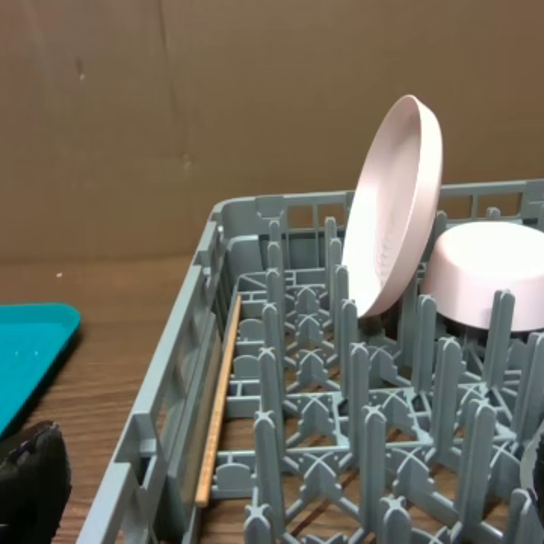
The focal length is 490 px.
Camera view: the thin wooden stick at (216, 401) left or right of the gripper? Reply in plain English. Relative to the gripper, the thin wooden stick at (216, 401) is on the left.
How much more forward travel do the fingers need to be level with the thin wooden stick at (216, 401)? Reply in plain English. Along the tool axis, the thin wooden stick at (216, 401) sits beyond the tool tip by 205 mm.
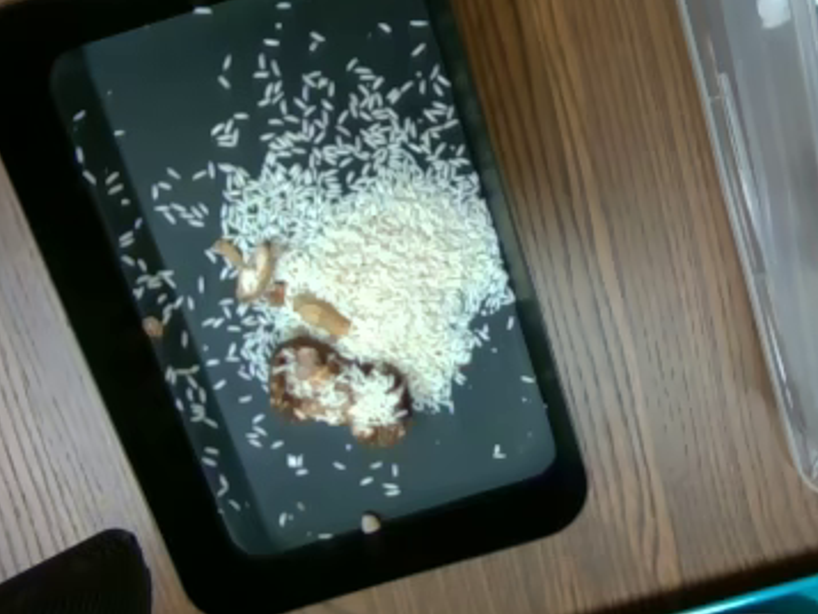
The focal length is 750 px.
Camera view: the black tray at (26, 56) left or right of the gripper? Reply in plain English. Relative to the gripper, the black tray is on the left.
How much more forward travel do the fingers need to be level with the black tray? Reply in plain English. Along the tool axis, the black tray sits beyond the tool tip by 243 mm.
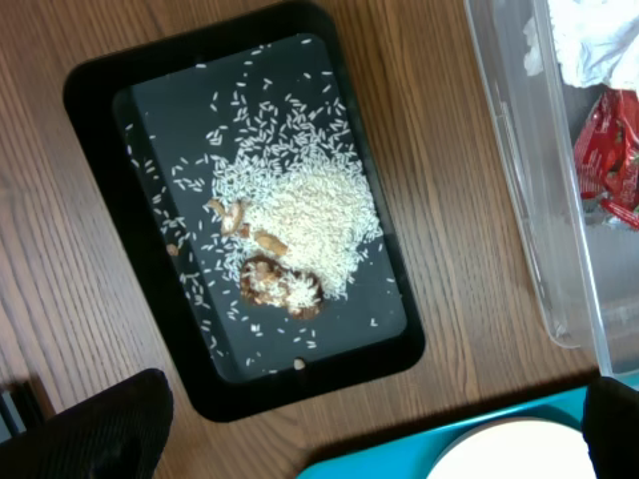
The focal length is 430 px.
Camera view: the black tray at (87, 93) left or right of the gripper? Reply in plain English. Relative to the gripper, the black tray is on the left.
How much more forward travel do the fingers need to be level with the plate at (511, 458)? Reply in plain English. Along the tool axis, the plate sits beyond the tool tip by 193 mm.
